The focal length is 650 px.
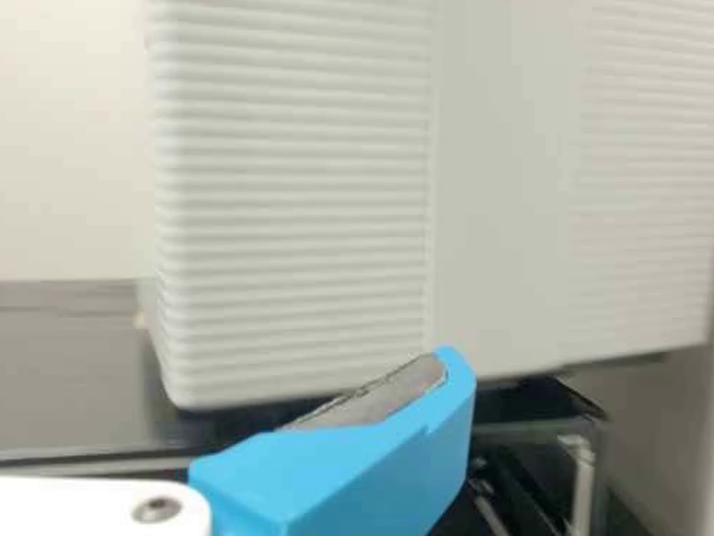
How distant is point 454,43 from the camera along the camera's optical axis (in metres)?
0.304

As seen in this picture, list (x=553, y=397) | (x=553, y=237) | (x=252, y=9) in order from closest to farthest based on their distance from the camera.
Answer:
(x=252, y=9)
(x=553, y=237)
(x=553, y=397)

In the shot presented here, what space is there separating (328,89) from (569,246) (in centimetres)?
14.9

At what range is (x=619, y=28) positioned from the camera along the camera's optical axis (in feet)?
1.063

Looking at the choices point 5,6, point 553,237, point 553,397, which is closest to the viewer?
point 553,237

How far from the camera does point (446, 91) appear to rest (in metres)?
0.307

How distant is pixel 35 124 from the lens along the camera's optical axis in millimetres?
908

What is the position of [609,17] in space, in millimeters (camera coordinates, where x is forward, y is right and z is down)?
(321, 124, -122)

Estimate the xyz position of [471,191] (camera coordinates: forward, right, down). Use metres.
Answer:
(0.318, 0.056, -0.037)

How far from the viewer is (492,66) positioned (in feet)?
1.018

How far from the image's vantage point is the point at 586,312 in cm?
35.1

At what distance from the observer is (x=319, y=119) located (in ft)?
0.965

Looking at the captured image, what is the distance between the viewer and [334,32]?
0.290m

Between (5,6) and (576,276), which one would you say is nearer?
(576,276)

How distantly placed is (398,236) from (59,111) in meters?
0.765

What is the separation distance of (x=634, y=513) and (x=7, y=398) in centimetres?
46.8

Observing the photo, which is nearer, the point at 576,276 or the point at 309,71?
the point at 309,71

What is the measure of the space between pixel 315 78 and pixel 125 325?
1.605 feet

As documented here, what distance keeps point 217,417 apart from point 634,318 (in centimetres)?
23.3

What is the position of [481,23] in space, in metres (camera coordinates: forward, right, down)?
(0.306, 0.058, -0.114)

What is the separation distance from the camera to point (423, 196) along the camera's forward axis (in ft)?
1.024

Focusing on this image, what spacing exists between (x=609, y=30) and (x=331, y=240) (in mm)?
172
